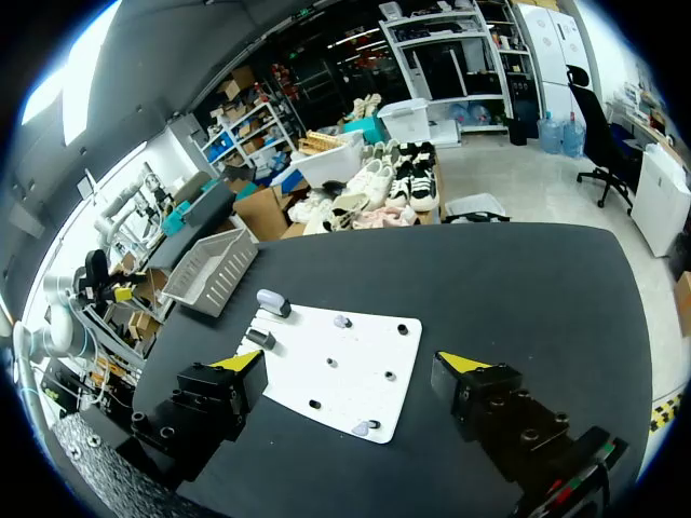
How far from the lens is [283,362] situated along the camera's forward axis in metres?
0.312

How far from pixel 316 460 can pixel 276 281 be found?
353mm

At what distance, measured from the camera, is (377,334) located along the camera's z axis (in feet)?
0.940

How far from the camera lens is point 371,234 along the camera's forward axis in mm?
438

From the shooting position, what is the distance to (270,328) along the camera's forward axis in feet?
1.206

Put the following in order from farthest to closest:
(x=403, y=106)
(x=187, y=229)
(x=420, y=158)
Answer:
(x=187, y=229)
(x=403, y=106)
(x=420, y=158)

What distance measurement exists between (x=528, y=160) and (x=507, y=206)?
3.077 ft

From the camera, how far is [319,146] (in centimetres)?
122.1

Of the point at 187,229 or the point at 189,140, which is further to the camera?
the point at 189,140

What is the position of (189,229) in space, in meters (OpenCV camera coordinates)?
(-1.195, -0.310, 1.367)

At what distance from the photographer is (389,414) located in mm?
211

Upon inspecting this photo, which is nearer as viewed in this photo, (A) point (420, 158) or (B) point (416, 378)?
(B) point (416, 378)

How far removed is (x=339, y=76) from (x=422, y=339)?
3.809 metres

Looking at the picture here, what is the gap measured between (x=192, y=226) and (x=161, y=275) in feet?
6.816

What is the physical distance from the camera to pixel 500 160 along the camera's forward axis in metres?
1.730

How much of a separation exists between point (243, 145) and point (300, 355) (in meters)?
4.280

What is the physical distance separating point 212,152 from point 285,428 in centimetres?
517.3

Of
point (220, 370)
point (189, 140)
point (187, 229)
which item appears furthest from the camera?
point (189, 140)

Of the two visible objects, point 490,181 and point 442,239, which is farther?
point 490,181

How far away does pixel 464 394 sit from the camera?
0.069 meters

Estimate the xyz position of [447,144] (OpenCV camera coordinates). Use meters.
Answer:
(0.564, -0.739, 1.089)

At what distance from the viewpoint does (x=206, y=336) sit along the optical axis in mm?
442

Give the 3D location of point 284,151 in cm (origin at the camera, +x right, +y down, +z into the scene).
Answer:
(-108.2, -196.5, 326.5)
